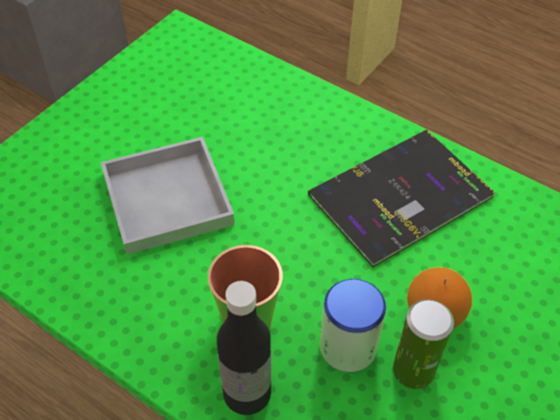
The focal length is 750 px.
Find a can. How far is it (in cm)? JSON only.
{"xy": [352, 325], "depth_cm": 86.4}
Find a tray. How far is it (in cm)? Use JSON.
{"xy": [166, 195], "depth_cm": 112.0}
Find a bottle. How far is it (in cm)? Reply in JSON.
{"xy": [244, 353], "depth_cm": 79.5}
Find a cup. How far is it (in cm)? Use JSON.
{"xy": [249, 270], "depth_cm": 96.3}
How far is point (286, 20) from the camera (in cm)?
285.7
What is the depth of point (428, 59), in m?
2.725
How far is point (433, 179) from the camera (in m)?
1.133
